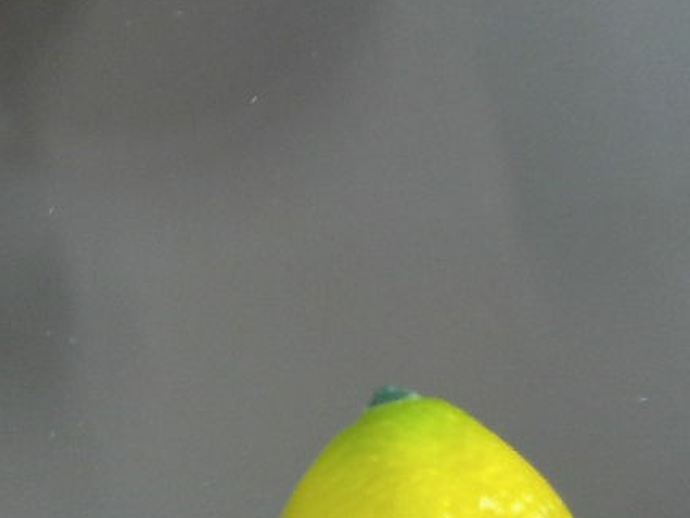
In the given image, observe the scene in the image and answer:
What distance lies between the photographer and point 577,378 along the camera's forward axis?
293 mm

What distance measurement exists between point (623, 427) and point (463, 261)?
0.297ft

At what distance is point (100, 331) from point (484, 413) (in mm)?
153

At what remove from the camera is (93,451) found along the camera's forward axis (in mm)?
292

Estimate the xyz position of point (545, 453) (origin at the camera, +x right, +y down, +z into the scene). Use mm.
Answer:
(78, 76, 291)

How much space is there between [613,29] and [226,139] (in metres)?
0.169

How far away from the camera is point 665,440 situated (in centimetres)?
29.1

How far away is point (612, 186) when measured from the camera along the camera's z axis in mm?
300

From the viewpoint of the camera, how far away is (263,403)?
29.3cm

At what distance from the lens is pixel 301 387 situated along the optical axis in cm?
29.4

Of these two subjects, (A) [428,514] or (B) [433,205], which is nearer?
(A) [428,514]

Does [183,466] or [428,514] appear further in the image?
[183,466]

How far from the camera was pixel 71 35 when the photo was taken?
306 mm

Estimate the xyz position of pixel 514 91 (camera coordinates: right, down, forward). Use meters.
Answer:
(0.071, -0.070, 0.304)

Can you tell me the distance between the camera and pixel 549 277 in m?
0.297

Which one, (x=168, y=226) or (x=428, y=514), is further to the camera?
(x=168, y=226)

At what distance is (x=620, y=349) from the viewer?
0.966 ft

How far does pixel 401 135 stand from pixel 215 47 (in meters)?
0.085

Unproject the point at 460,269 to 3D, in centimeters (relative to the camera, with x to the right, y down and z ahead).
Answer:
(4.6, 0.4, 29.8)

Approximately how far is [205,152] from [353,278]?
7.8 cm

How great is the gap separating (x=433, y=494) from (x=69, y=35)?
24.9 cm
